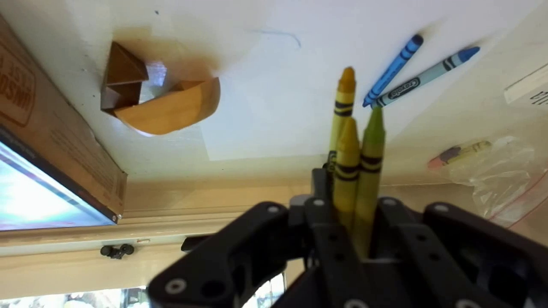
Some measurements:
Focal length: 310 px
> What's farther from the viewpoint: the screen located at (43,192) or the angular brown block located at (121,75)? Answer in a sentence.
Between the screen located at (43,192) and the angular brown block located at (121,75), the more distant from the lens is the screen.
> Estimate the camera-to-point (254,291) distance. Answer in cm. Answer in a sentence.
From the lens, point (254,291) is about 10.9 cm away.
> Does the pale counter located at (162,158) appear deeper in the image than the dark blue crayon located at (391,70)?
Yes
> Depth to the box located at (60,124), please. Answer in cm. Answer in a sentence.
The depth of the box located at (60,124) is 21.6 cm.
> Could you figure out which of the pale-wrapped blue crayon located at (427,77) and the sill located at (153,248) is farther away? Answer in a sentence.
Of the pale-wrapped blue crayon located at (427,77) and the sill located at (153,248), the more distant from the viewpoint is the sill.
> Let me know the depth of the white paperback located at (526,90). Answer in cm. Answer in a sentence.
From the lens, the white paperback located at (526,90) is about 26.9 cm away.
